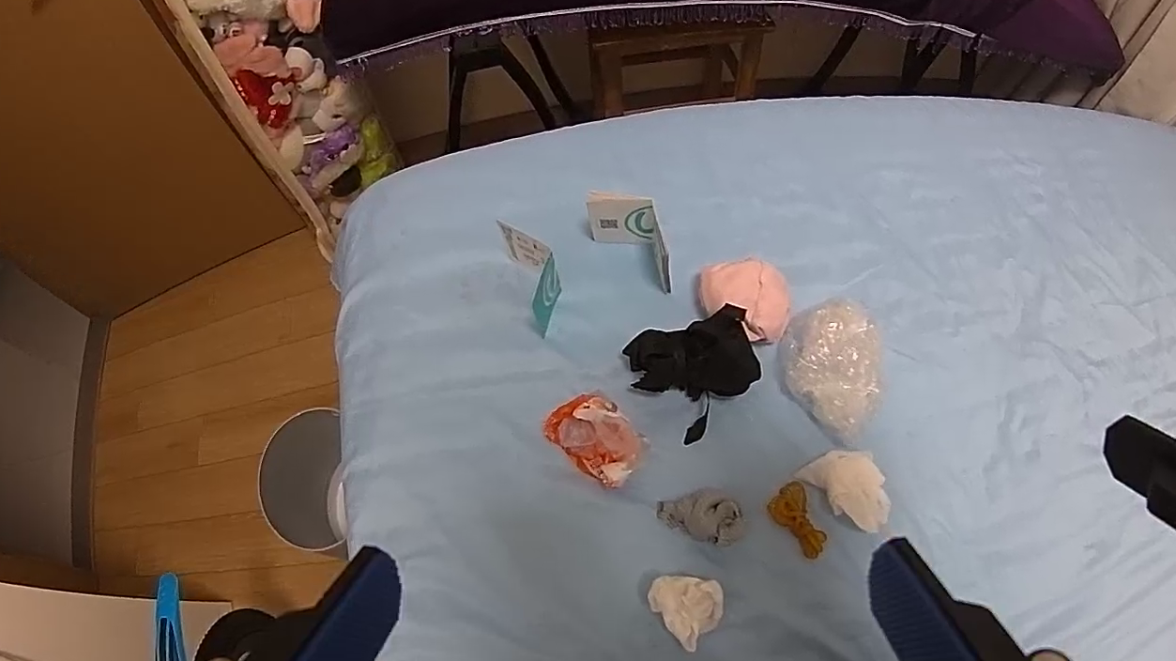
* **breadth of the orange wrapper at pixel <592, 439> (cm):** 8.8
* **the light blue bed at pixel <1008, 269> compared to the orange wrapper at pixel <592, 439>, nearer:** orange wrapper
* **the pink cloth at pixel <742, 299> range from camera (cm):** 53.4
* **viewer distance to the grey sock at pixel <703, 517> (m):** 0.504
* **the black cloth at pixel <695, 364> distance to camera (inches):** 20.1
